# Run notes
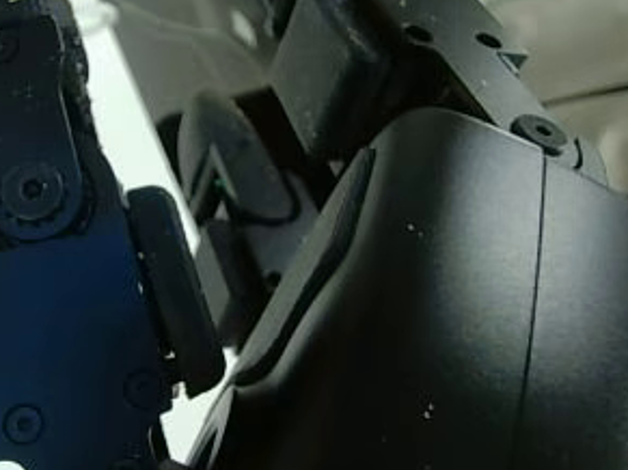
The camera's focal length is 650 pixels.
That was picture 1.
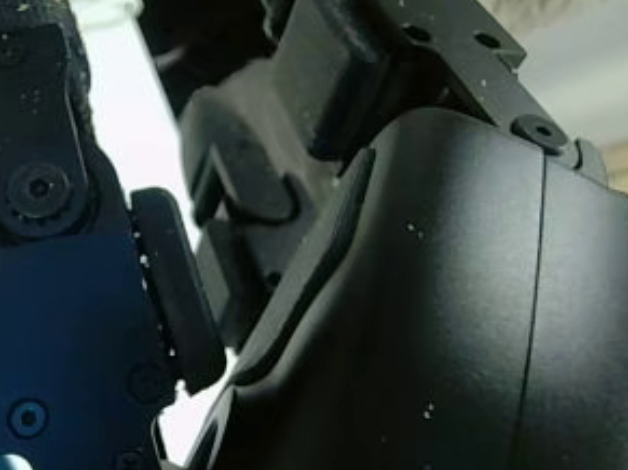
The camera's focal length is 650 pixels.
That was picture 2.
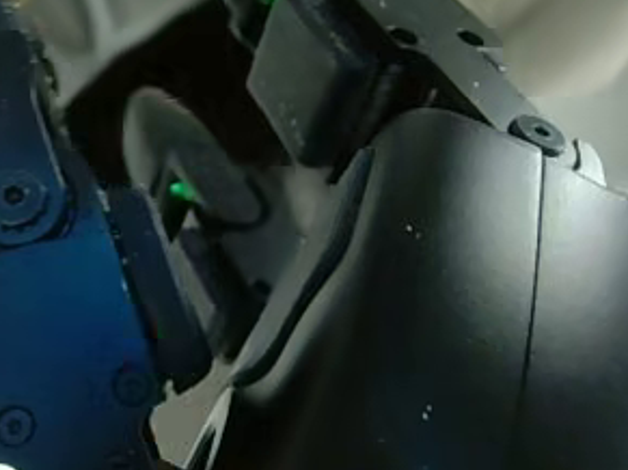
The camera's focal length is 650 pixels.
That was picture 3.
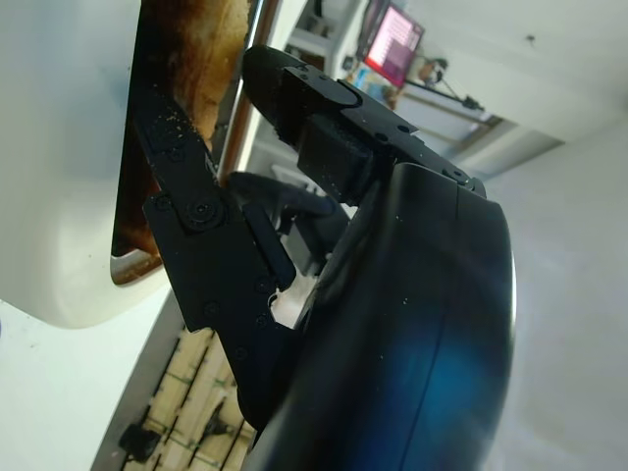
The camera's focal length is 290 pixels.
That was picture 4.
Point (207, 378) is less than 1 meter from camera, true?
no
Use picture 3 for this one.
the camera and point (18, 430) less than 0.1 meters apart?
yes
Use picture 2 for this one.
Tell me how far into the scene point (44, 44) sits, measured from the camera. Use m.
about 0.077 meters
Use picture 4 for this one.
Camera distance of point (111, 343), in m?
about 0.424 meters
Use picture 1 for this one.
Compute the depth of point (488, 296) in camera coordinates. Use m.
about 0.068 meters
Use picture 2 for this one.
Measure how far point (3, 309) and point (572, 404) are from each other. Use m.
about 0.059 meters
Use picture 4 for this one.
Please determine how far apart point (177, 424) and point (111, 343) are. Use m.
about 2.615 meters
